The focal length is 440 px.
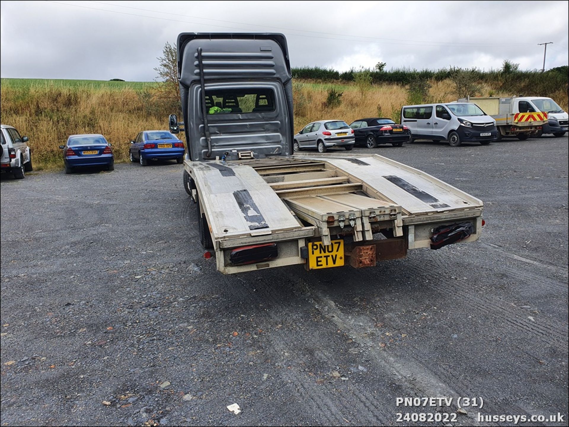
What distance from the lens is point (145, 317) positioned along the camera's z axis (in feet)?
12.7

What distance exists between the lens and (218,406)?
2627 mm

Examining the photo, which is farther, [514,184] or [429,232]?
[514,184]

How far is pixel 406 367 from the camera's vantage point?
298cm

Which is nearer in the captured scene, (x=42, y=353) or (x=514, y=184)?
(x=42, y=353)

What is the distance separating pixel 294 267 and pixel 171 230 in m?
2.61

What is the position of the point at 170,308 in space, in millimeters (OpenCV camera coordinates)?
(-1043, 868, 4062)

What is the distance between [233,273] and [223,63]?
4656mm

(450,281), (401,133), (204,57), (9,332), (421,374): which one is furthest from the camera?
(401,133)

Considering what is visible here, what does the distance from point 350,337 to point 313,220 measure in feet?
3.34

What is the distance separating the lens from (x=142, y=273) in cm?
498

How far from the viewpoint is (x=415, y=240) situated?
405 cm

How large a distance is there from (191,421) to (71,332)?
5.24ft

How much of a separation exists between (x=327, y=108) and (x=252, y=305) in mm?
28653

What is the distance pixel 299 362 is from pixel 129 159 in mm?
18155

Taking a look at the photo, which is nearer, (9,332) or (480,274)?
(9,332)

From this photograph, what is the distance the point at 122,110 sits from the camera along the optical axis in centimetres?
2556

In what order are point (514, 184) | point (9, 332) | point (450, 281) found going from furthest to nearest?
1. point (514, 184)
2. point (450, 281)
3. point (9, 332)

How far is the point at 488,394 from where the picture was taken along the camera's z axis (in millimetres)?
2650

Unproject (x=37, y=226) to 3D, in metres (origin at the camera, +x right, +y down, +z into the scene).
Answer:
(-3.93, 0.20, 7.03)

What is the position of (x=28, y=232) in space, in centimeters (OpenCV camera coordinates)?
(-384, 28, 664)

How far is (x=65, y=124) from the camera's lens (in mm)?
21688

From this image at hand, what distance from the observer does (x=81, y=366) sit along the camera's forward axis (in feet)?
10.1
